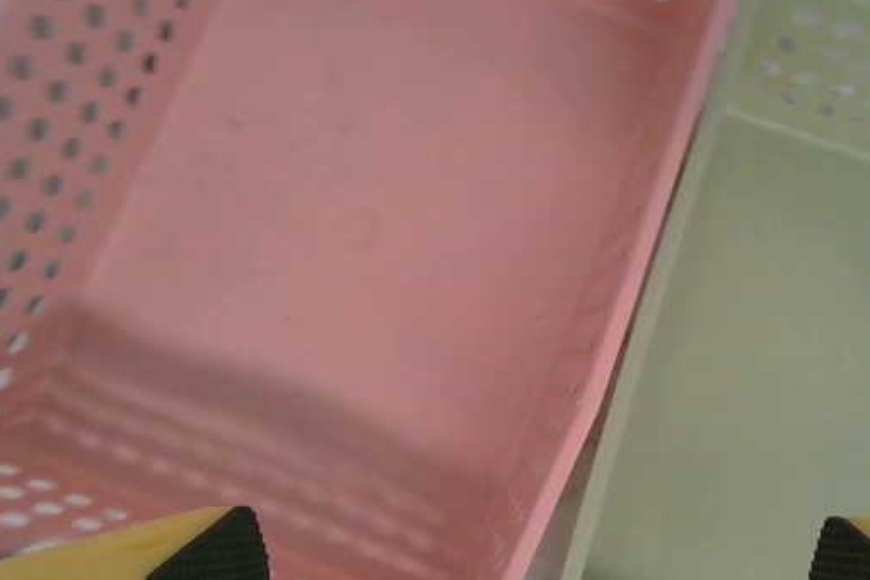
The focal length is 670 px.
How far in the gripper's pointing direction does the pink basket located at (331, 241) lie beyond the fingertips?
Options: 34.7 cm | 19.4 cm
19.4 cm

In a straight line, how far is the green basket located at (843, 359) from the fingertips?
Options: 4.6 cm | 13.1 cm | 22.2 cm | 7.8 cm
22.2 cm

Left/right offset of the pink basket located at (331, 241) with respect to the end effector?
Options: left by 8.9 cm | right by 8.9 cm
left by 8.9 cm

